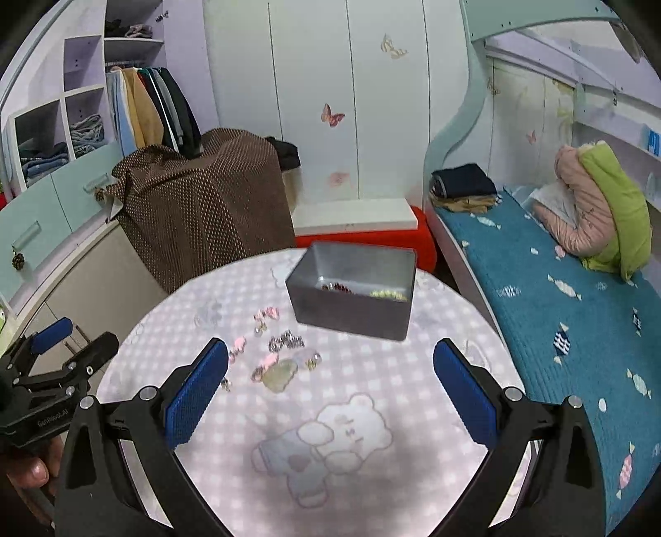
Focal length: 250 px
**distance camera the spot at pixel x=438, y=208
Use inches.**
46.5 inches.

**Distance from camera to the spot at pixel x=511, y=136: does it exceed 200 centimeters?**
No.

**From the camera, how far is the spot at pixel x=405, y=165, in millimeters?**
1288 millimeters.

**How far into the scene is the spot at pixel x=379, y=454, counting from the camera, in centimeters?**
18.4 centimeters.

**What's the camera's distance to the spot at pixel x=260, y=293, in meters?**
0.384 meters.

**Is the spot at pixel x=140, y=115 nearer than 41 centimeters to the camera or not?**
No.

